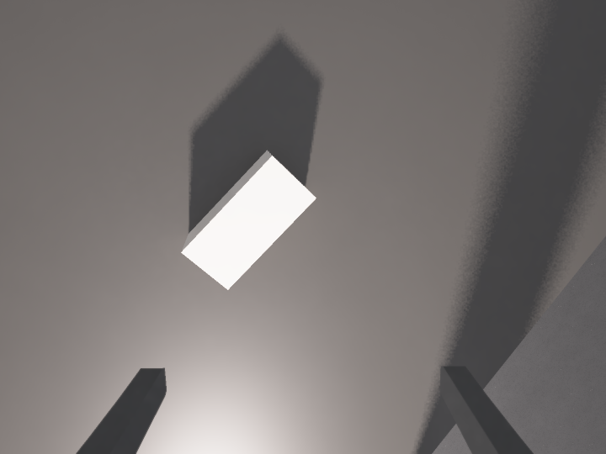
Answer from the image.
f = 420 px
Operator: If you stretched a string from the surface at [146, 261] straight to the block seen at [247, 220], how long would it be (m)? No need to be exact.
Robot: 0.11m
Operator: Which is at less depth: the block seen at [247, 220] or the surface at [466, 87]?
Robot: the block seen at [247, 220]
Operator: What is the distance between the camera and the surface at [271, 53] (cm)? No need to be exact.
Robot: 33cm
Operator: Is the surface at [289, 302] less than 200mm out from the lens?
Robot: no
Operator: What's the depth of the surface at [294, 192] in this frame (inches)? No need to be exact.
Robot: 12in
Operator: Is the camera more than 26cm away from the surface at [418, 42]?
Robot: yes
